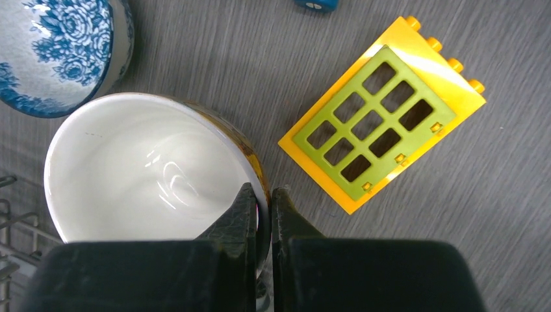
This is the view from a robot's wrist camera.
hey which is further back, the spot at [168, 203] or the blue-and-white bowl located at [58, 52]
The blue-and-white bowl located at [58, 52] is more distant.
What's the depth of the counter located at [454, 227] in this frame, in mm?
192 millimeters or so.
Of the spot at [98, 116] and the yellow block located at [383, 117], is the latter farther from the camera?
Yes.
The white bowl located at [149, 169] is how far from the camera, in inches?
Depth: 6.8 inches.
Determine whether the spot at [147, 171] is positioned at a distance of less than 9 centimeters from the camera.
No.
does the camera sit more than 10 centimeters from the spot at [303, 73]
Yes.
